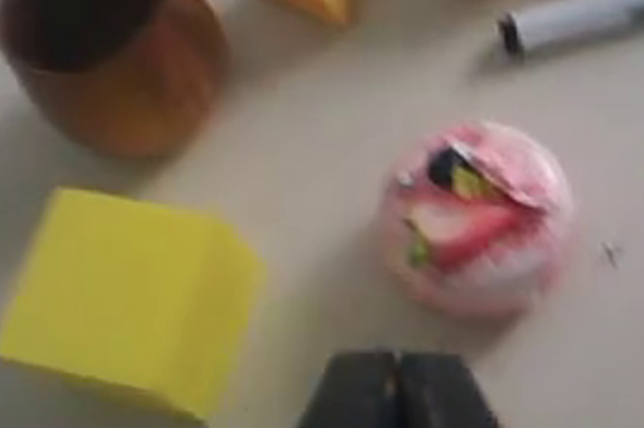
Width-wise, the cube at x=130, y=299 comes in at 8.0 cm.
